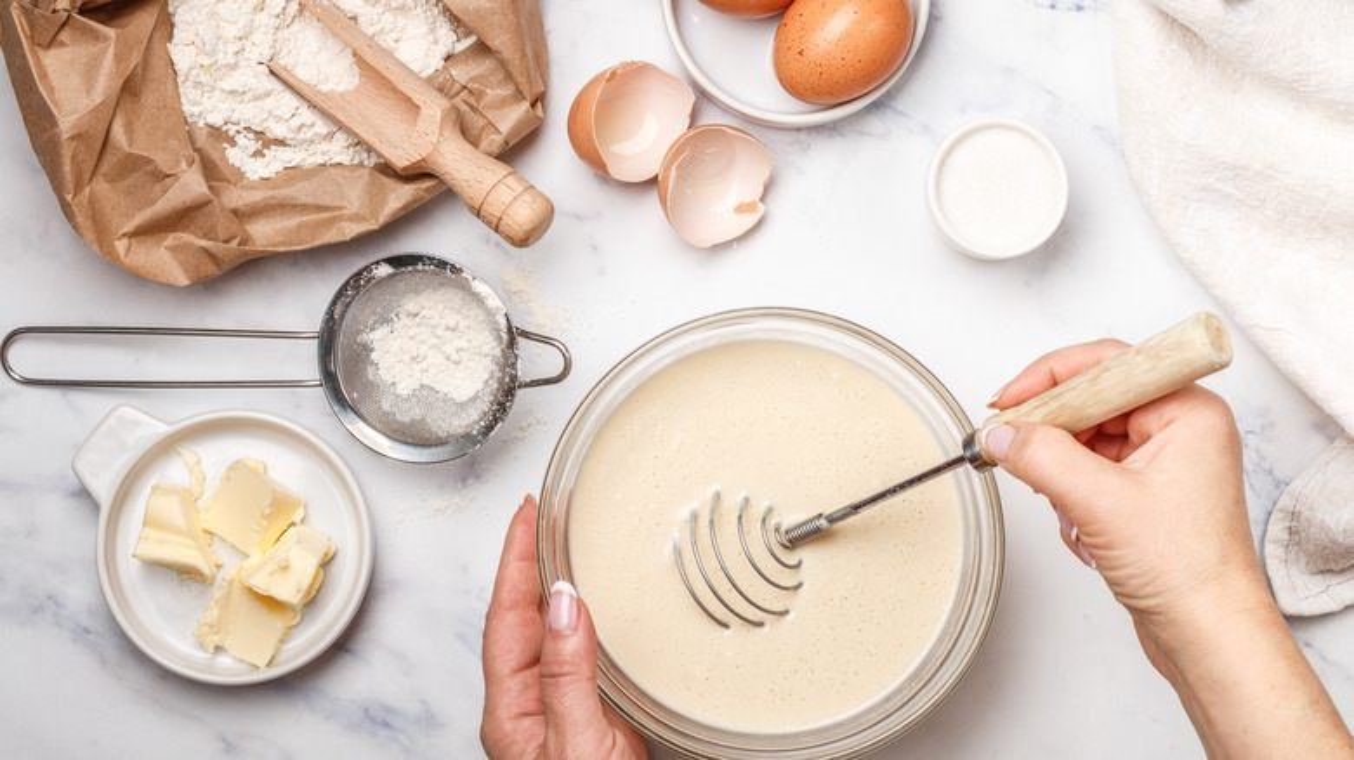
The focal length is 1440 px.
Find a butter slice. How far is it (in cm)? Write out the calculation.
Position in the image: (243, 623)
Edge pixels: (202, 613), (287, 632)
Size in the image = sqrt((287 - 202)**2 + (632 - 613)**2) = 87 px
True size ~ 3.7 cm
Distance from the camera = focal length * true size / size in the image = 1440 * 3.7 / 87 = 61.2 cm
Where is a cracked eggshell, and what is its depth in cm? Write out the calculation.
Position in the image: (629, 120)
Edge pixels: (582, 158), (679, 78)
Size in the image = sqrt((679 - 582)**2 + (158 - 78)**2) = 126 px
True size ~ 5.5 cm
Distance from the camera = focal length * true size / size in the image = 1440 * 5.5 / 126 = 62.9 cm
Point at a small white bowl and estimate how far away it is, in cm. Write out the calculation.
Position in the image: (997, 190)
Edge pixels: (945, 139), (1047, 238)
Size in the image = sqrt((1047 - 945)**2 + (238 - 139)**2) = 142 px
True size ~ 6.2 cm
Distance from the camera = focal length * true size / size in the image = 1440 * 6.2 / 142 = 62.9 cm
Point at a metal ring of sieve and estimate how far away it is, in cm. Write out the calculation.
Position in the image: (422, 405)
Edge pixels: (330, 302), (500, 424)
Size in the image = sqrt((500 - 330)**2 + (424 - 302)**2) = 209 px
True size ~ 8.9 cm
Distance from the camera = focal length * true size / size in the image = 1440 * 8.9 / 209 = 61.3 cm
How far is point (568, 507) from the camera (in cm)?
58.4
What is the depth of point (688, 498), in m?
0.57
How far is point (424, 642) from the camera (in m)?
0.64
